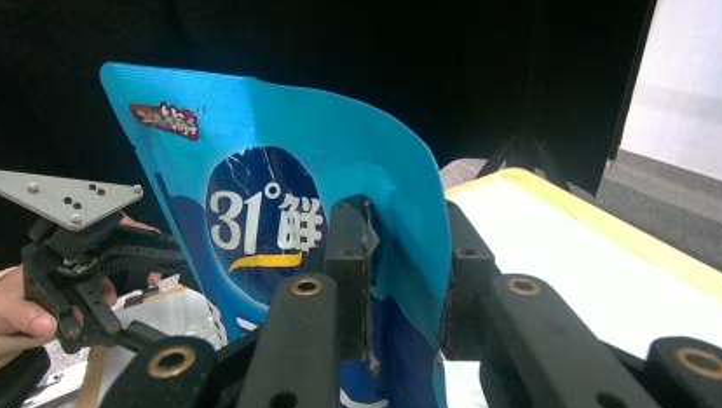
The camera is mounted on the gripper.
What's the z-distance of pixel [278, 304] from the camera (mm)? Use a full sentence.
In camera coordinates, pixel [278, 304] has a depth of 66 mm.

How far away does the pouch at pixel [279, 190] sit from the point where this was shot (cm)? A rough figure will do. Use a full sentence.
Seen from the camera, the pouch at pixel [279, 190] lies at a depth of 13 cm.

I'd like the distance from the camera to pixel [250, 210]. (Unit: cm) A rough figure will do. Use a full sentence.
Pixel [250, 210] has a depth from the camera of 14 cm.

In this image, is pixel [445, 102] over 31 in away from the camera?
yes

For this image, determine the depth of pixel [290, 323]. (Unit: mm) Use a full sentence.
In camera coordinates, pixel [290, 323] has a depth of 61 mm.

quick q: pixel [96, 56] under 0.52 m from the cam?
no

